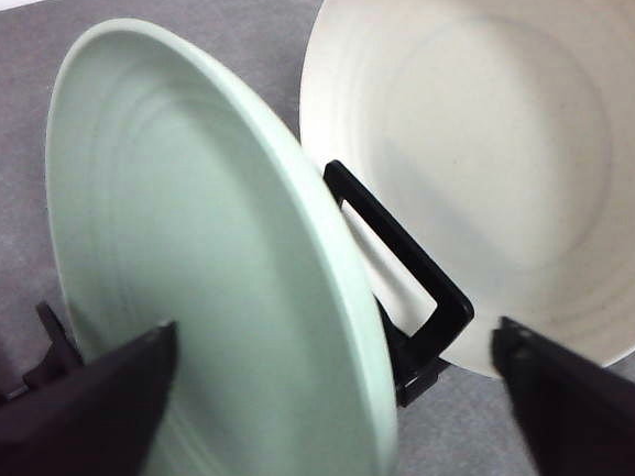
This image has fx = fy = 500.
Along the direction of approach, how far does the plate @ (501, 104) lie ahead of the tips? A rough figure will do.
About 11 centimetres along the axis.
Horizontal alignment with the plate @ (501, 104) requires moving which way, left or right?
That's right.
